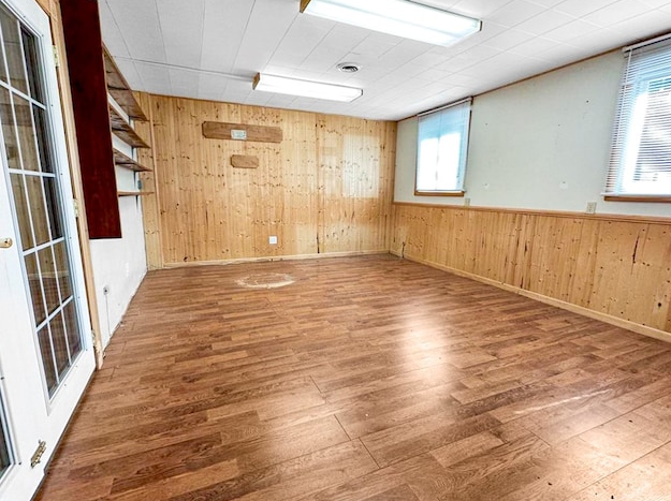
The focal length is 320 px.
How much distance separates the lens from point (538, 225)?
3.73 m

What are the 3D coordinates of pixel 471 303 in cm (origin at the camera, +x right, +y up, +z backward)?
(153, -59, -362)

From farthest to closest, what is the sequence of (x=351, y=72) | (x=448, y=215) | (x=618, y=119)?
(x=448, y=215) → (x=351, y=72) → (x=618, y=119)

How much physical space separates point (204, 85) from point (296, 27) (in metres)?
2.08

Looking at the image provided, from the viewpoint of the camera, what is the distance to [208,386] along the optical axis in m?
2.00

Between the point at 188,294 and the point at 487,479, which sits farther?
the point at 188,294

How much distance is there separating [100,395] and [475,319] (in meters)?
3.03

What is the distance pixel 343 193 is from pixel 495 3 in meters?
3.94

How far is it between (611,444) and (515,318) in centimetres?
168

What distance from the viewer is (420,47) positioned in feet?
9.78

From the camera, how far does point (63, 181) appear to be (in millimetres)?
1810

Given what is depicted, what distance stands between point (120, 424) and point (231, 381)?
1.97 feet

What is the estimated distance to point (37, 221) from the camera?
156cm

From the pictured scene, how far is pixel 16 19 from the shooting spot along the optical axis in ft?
4.82

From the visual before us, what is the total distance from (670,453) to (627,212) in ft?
7.27

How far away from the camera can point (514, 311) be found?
3.36 meters

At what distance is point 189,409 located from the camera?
1.80 metres

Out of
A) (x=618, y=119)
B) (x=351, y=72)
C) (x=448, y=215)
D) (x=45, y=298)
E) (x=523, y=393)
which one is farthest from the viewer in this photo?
(x=448, y=215)

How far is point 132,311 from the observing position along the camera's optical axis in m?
3.19

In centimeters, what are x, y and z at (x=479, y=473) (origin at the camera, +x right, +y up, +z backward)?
(63, -98, -141)

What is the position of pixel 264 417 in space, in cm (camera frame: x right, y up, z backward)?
(-38, -91, -174)

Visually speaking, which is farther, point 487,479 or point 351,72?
point 351,72

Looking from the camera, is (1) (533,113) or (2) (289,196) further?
(2) (289,196)
